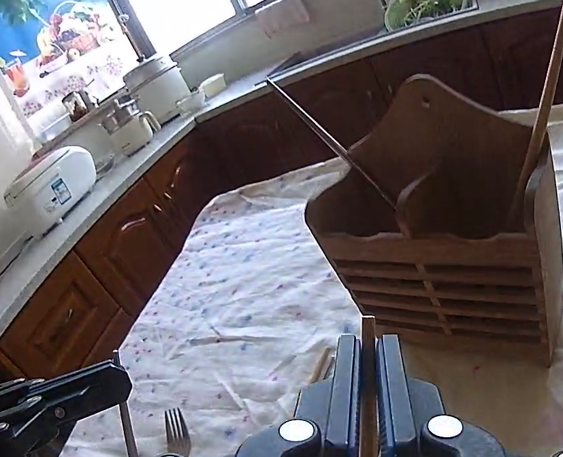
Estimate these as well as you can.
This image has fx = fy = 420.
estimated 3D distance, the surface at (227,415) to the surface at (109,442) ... 164 mm
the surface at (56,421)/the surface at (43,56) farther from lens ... The surface at (43,56)
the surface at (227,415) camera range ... 347 mm
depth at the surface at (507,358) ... 253 mm
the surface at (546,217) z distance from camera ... 187 mm
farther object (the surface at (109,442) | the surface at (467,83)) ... The surface at (467,83)
